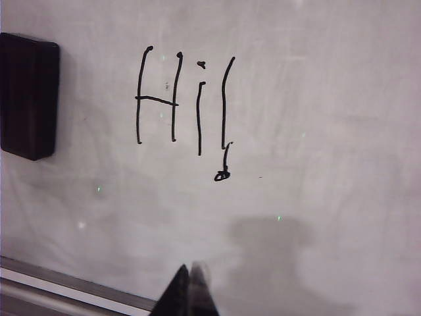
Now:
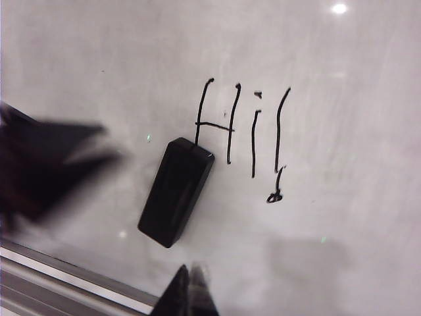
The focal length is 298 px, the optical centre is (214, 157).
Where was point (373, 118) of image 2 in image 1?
[318, 88]
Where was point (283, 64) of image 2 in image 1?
[227, 30]
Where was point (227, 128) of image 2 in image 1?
[171, 101]
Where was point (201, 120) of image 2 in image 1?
[142, 94]
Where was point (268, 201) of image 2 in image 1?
[216, 180]
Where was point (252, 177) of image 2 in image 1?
[199, 155]
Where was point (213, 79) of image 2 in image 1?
[152, 47]
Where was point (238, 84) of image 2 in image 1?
[179, 53]
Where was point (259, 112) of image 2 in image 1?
[203, 84]
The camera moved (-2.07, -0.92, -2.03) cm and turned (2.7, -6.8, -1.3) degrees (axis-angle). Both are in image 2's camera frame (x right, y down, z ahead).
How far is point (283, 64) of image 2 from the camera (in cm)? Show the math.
Same point in image 1: (227, 30)
Lens distortion: small
Without the rotation = (227, 30) rotated by (-2.7, 6.8, 1.3) degrees = (265, 46)
Parallax in x = 265 - 283 = -18 px
Pixels from centre = 265 - 214 = 51 px
Depth = (focal length * move right - pixels from centre * move ahead) / parallax = (298 * (-2.07) - 51 * (-2.03)) / (-18) = (-616.86 - (-103.53)) / (-18) = -513.33 / (-18) = 28.5 cm
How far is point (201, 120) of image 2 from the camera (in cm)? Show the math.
Same point in image 1: (142, 94)
Lens distortion: small
Without the rotation = (142, 94) rotated by (-2.7, 6.8, 1.3) degrees = (180, 109)
Parallax in x = 180 - 201 = -21 px
Pixels from centre = 180 - 214 = -34 px
Depth = (focal length * move right - pixels from centre * move ahead) / parallax = (298 * (-2.07) - (-34) * (-2.03)) / (-21) = (-616.86 - 69.02) / (-21) = -685.88 / (-21) = 32.7 cm
